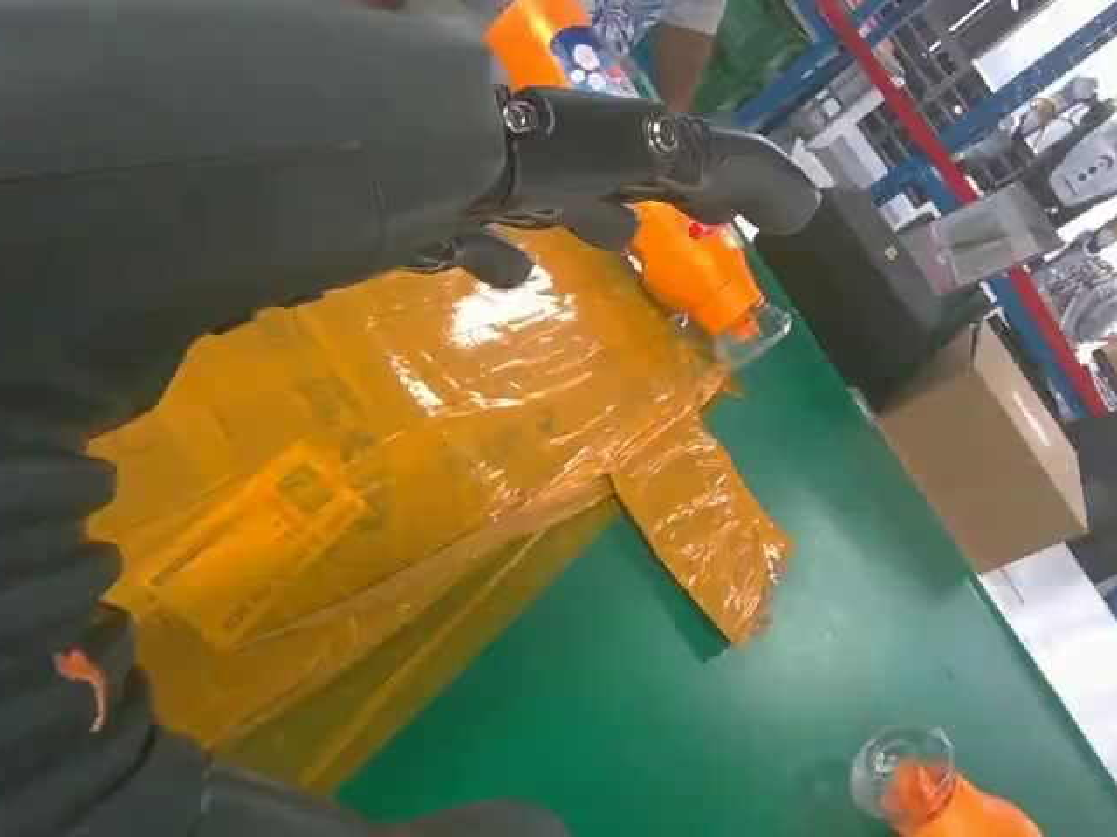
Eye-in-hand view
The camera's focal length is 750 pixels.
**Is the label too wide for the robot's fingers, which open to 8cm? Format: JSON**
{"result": false}

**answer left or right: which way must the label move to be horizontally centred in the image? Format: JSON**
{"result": "right"}

